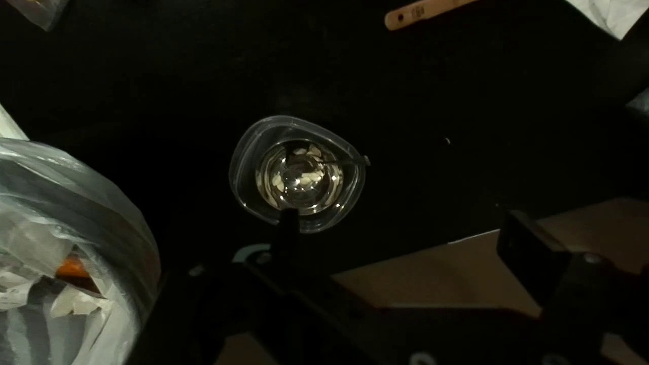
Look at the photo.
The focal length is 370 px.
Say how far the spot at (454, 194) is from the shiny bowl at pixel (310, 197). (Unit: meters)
0.236 meters
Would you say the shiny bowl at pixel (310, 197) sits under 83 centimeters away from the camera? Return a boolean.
true
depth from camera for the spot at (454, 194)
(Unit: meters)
0.601 meters
